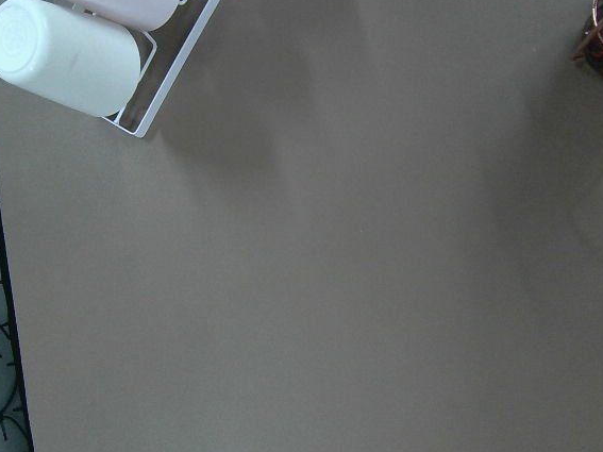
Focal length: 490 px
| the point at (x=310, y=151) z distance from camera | 0.439 meters |
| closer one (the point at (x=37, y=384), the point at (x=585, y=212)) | The point at (x=585, y=212) |
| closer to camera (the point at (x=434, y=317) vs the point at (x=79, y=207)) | The point at (x=434, y=317) |
